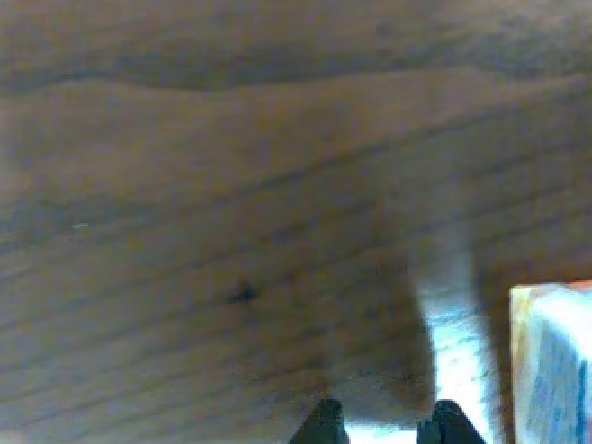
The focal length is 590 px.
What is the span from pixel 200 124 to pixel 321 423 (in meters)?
0.048

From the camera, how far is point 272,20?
85mm

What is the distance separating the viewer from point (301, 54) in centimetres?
8.6

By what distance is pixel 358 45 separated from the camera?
0.085 m

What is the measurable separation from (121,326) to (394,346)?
0.043 metres

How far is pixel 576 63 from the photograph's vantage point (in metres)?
0.085

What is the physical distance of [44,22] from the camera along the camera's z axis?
8.5 centimetres

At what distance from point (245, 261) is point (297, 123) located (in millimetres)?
23

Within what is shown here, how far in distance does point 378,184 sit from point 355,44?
0.83 inches

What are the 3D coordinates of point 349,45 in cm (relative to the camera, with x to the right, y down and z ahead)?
(0.8, -2.6, 8.5)

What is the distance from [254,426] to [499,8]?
7.7 cm

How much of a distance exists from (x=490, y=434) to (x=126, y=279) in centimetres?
6.6

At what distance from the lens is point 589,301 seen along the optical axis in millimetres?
81

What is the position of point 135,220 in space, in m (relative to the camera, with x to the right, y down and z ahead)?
(-0.023, 0.000, 0.091)

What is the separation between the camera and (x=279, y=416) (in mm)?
98

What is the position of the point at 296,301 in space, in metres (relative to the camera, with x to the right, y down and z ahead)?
(0.000, 0.013, 0.094)

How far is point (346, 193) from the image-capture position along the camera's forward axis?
90 millimetres

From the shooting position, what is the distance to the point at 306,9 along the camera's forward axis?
8.4 cm
